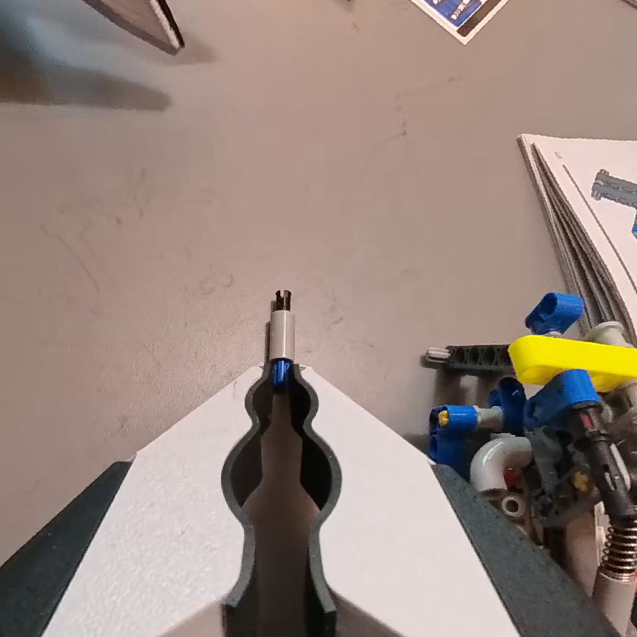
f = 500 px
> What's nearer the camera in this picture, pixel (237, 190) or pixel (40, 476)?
pixel (40, 476)
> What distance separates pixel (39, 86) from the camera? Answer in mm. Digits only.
177
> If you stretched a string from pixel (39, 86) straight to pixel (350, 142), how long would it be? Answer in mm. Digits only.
110
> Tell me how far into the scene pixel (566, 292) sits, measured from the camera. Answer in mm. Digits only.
206
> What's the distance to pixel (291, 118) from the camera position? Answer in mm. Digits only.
203
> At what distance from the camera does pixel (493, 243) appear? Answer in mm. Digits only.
206
